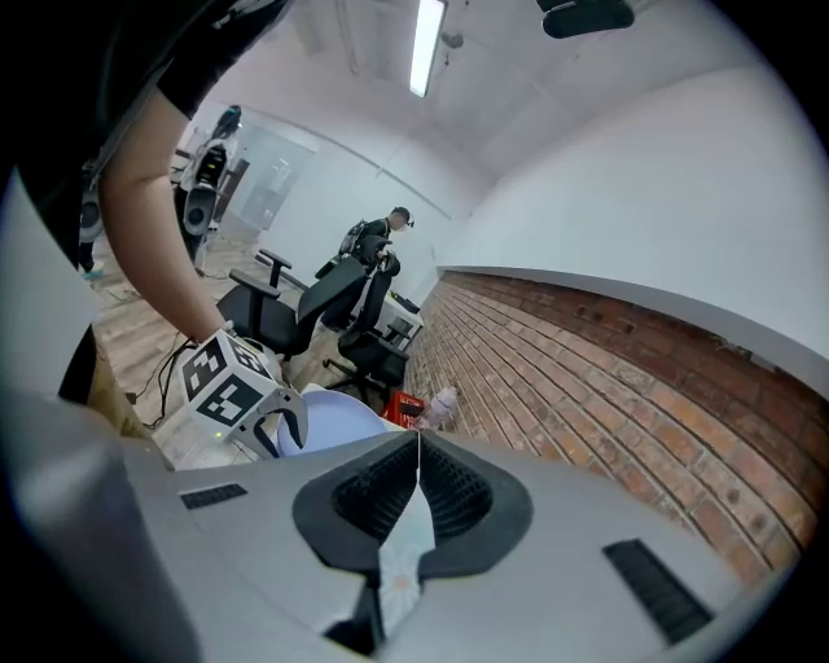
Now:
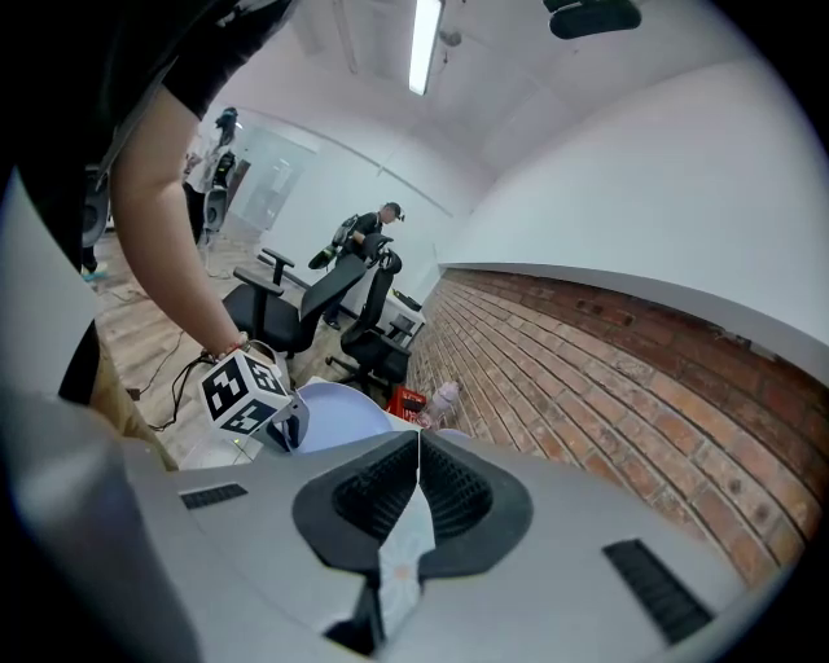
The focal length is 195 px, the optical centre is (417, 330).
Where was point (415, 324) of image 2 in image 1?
[412, 327]
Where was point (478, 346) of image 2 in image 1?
[477, 351]
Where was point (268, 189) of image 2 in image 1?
[266, 189]
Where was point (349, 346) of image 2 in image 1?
[346, 348]
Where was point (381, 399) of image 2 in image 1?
[379, 402]
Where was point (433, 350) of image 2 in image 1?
[431, 353]
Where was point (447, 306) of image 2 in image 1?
[446, 309]
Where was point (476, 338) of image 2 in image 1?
[474, 343]
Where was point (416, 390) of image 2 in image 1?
[414, 394]
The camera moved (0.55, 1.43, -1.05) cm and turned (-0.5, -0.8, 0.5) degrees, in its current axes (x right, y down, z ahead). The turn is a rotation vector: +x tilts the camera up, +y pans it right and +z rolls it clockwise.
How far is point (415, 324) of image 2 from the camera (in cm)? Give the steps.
In image 1: (412, 327)
Lens distortion: small
With the camera's turn undone = (412, 327) rotated by (0.5, 0.8, -0.5) degrees = (415, 325)
Shift in y = 325 - 324 = 1 px, too small to triangulate
Depth by eye ≈ 229.5 cm
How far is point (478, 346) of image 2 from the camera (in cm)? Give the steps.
In image 1: (477, 351)
Lens distortion: small
With the camera's turn undone = (477, 351) rotated by (0.5, 0.8, -0.5) degrees = (480, 349)
Shift in y = 349 - 346 = 3 px, too small to triangulate
Depth by eye ≈ 108.0 cm
